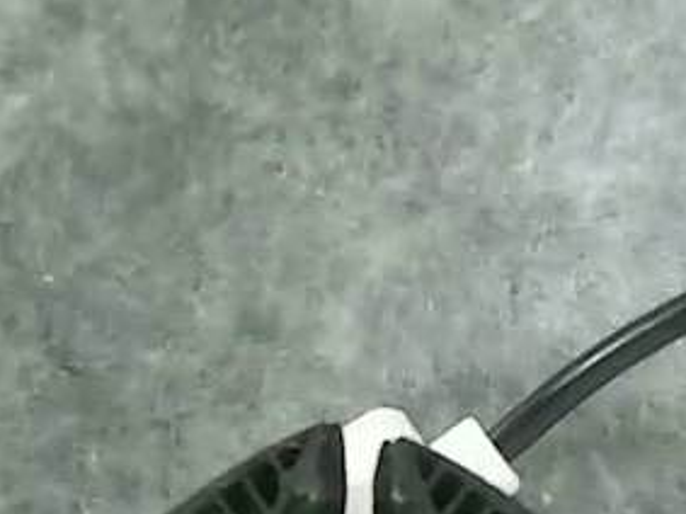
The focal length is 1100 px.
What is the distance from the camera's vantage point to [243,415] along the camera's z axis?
154 millimetres

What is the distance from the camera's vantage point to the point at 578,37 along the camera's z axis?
14.8 cm

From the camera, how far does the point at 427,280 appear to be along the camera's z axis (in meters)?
0.151

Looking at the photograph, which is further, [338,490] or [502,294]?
[502,294]

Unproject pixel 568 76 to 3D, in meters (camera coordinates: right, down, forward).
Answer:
(0.031, -0.025, 0.148)

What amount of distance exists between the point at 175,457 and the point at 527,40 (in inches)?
2.97

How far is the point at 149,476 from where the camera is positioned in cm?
15.6

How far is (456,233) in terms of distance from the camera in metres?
0.150

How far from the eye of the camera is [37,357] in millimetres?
156

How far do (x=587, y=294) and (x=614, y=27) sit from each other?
3.6 cm

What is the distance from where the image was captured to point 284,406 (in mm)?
153

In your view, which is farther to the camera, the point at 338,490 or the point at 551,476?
the point at 551,476

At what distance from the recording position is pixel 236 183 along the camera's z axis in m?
0.153

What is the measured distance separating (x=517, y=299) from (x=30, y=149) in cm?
7.0

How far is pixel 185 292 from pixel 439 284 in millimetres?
35

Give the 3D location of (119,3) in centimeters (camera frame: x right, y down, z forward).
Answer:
(-3.0, -3.5, 15.4)

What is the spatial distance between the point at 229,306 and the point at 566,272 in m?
0.047

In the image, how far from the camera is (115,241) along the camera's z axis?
15.5 centimetres

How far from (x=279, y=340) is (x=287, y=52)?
4.0 cm

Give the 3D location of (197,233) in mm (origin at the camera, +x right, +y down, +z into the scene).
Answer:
(-20, -3, 154)

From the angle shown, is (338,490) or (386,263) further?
(386,263)
